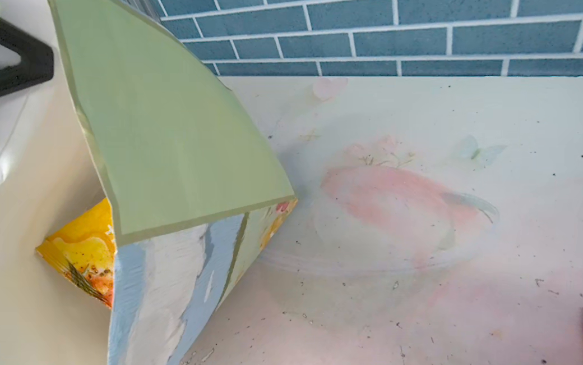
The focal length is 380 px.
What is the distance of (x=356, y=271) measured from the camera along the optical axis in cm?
38.0

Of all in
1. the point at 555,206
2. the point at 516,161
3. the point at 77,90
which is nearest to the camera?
the point at 77,90

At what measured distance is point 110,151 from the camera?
0.147 meters

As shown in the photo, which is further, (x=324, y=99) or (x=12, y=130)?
(x=324, y=99)

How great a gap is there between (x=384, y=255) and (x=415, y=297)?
5.0 centimetres

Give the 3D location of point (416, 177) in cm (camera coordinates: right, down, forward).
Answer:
(13.2, -0.1, 43.8)

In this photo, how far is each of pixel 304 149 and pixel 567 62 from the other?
29.7 cm

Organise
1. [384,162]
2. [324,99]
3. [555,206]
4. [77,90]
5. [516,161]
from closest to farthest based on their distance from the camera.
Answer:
1. [77,90]
2. [555,206]
3. [516,161]
4. [384,162]
5. [324,99]

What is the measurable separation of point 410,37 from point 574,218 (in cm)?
28.7

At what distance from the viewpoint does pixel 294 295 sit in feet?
1.245

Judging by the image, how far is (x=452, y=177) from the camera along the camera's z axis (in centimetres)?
42.5

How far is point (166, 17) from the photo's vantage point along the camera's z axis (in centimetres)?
71.9

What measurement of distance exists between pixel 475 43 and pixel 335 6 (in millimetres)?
178

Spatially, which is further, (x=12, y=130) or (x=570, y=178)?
(x=570, y=178)

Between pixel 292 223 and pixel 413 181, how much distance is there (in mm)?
136

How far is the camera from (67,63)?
0.473 ft

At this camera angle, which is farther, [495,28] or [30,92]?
[495,28]

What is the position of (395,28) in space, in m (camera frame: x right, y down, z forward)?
(0.128, -0.179, 0.545)

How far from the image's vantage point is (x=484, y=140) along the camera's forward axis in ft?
1.461

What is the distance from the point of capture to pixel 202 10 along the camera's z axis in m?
0.668

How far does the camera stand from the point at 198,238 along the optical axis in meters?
0.191

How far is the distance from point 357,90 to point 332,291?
0.293m

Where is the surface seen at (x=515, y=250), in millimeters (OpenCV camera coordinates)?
(192, 59, 355)
